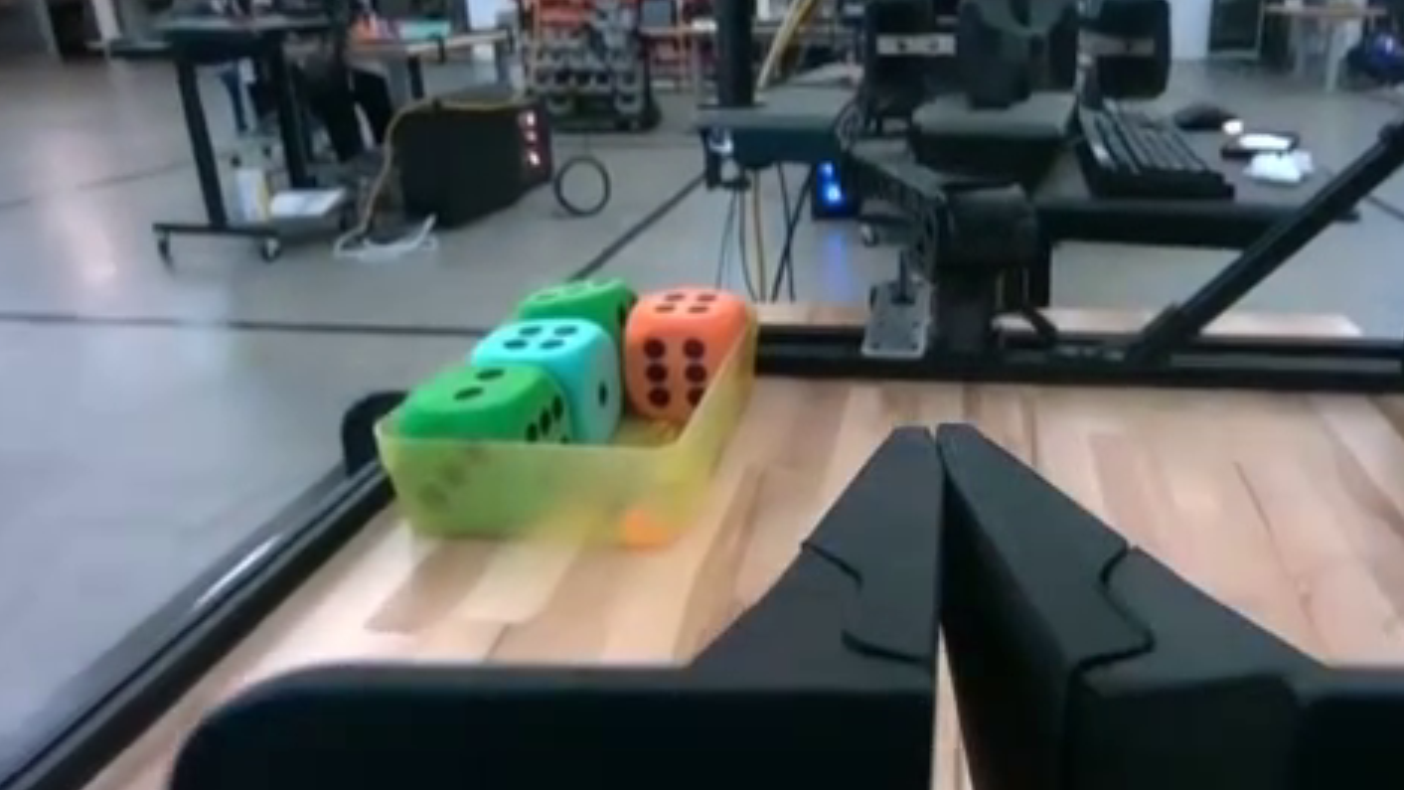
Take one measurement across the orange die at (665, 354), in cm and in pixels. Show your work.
True span ≈ 7.9 cm
Endpoints: (624, 354), (728, 354)
Span in pixels = 728 − 624 = 104 px
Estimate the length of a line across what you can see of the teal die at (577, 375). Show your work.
True span ≈ 9.7 cm
Endpoints: (508, 326), (622, 408)
Span in pixels = √((622 − 508)² + (408 − 326)²) = 140 px
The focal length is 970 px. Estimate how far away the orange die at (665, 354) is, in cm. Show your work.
Distance from the camera = focal length × true span ÷ span in pixels = 970 × 7.9 ÷ 104 = 73.7 cm
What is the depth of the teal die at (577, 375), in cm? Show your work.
Distance from the camera = focal length × true span ÷ span in pixels = 970 × 9.7 ÷ 140 = 67.2 cm
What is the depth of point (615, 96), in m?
5.355
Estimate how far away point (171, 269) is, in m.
4.010
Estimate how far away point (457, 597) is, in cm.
51.3
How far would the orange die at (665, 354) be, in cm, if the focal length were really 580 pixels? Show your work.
Distance from the camera = focal length × true span ÷ span in pixels = 580 × 7.9 ÷ 104 = 44.1 cm
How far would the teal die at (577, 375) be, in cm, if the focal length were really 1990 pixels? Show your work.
Distance from the camera = focal length × true span ÷ span in pixels = 1990 × 9.7 ÷ 140 = 137.9 cm
